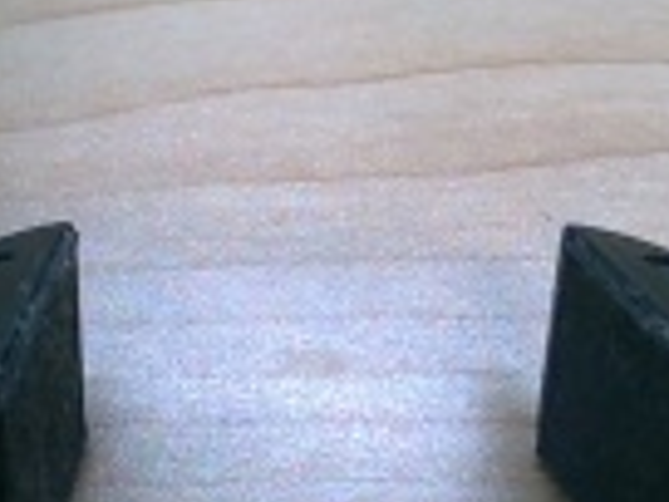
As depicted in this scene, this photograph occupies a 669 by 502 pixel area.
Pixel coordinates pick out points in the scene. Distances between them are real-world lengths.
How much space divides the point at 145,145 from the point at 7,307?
0.05 meters

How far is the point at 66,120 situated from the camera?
129 millimetres

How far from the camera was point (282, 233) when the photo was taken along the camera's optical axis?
123mm

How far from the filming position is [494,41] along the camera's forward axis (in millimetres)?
141

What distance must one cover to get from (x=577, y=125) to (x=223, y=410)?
2.25 inches

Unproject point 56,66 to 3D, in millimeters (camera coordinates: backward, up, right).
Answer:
(-132, 23, -35)

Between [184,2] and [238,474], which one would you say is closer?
[238,474]

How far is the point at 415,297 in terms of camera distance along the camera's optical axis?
121 millimetres

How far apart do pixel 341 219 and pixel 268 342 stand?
0.02m

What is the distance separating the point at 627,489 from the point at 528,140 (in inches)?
2.30

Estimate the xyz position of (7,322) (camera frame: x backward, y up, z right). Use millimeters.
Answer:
(-77, -5, -24)

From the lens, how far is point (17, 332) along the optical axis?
0.08m

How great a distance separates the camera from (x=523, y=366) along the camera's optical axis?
0.389 feet

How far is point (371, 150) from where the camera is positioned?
0.13 meters

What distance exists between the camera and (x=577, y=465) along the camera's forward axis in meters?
0.09

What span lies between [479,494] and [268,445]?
22 mm

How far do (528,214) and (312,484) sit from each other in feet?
0.14

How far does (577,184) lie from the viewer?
0.13 m

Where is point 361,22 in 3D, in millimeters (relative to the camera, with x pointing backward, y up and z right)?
(-141, 30, 3)
